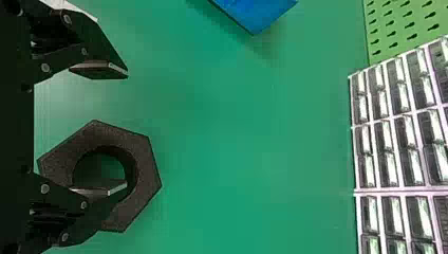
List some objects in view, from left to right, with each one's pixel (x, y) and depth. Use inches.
- black hexagonal nut: [133, 150], 7.9 in
- green perforated panel: [393, 28], 29.9 in

